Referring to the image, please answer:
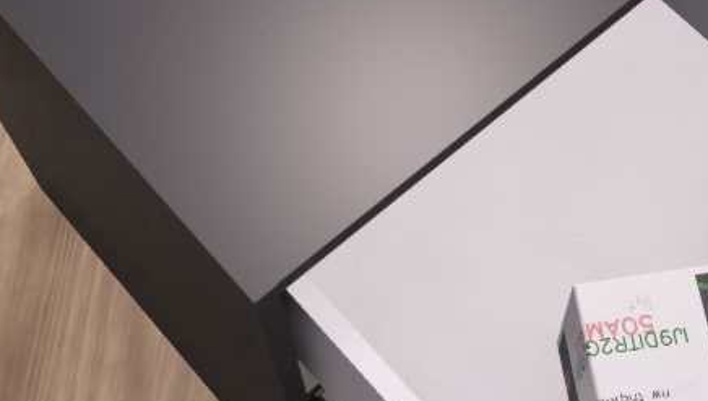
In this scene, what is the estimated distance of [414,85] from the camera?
455 mm

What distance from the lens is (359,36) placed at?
46.3 centimetres

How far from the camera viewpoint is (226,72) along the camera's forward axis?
46.0 centimetres

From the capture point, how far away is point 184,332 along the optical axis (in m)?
0.69

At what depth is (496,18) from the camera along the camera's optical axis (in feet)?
1.52

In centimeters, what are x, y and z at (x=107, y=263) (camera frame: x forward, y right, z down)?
(81.0, -14.2, 3.6)

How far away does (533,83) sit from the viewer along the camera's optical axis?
45.8cm

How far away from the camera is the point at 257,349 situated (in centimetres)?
49.6

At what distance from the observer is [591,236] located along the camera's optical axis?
1.829 feet

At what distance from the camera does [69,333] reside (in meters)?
0.82
